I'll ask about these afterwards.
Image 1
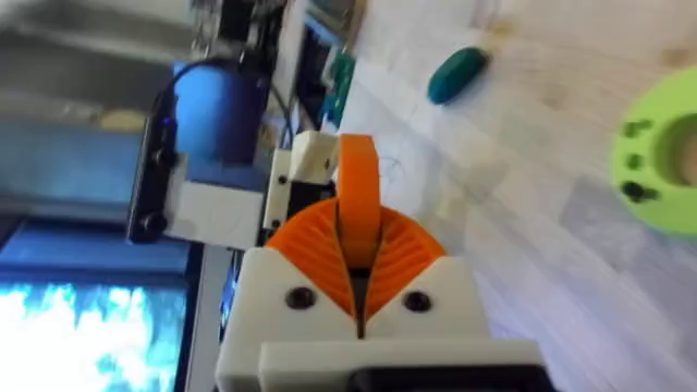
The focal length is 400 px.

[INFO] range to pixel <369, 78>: 0.73 m
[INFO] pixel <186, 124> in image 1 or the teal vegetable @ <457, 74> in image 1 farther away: pixel <186, 124> in image 1
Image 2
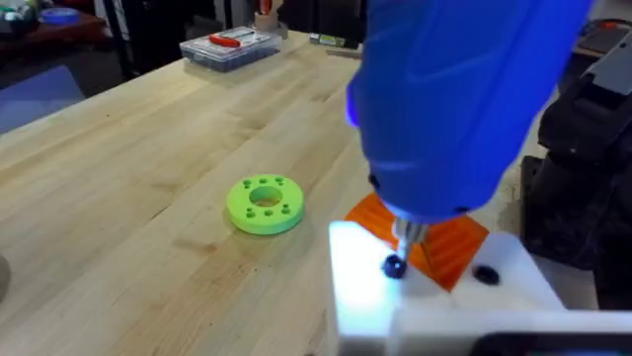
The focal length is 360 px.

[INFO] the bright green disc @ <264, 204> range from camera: 0.43 m
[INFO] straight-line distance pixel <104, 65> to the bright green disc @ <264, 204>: 3.18 m
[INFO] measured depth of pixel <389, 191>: 0.10 m
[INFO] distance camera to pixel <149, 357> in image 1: 2.85 m
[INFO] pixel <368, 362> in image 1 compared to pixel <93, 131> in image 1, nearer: pixel <368, 362> in image 1
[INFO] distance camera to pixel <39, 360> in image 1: 2.62 m
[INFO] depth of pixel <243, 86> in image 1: 1.66 m
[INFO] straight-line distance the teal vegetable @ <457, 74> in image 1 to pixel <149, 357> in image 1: 3.18 m
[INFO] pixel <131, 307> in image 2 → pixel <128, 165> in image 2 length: 0.23 m
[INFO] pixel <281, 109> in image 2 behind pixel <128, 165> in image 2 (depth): 0.15 m
